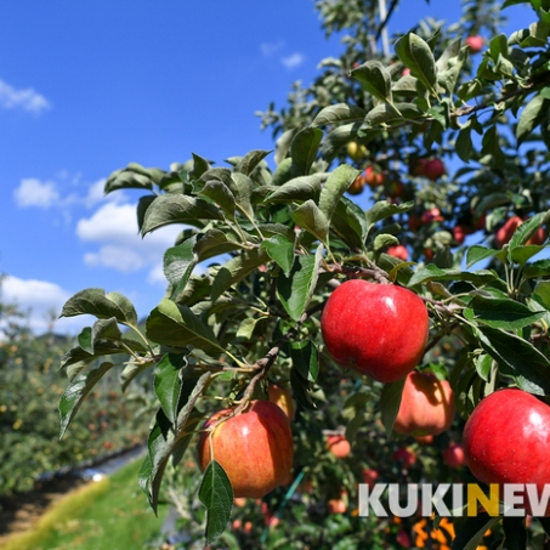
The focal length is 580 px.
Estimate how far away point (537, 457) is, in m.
0.369
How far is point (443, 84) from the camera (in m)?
0.537
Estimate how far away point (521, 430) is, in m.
0.370
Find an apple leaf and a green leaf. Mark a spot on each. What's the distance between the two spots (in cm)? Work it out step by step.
Apple leaf: pixel (519, 361), depth ≈ 37.5 cm
Green leaf: pixel (215, 500), depth ≈ 39.7 cm
Difference across the image ≈ 22.0 cm
Depth difference = 39.7 - 37.5 = 2.2 cm
Distance = √(difference across the image² + depth difference²) = √(22.0² + 2.2²) = 22.1 cm
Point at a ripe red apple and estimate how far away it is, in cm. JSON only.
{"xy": [529, 443], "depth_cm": 36.9}
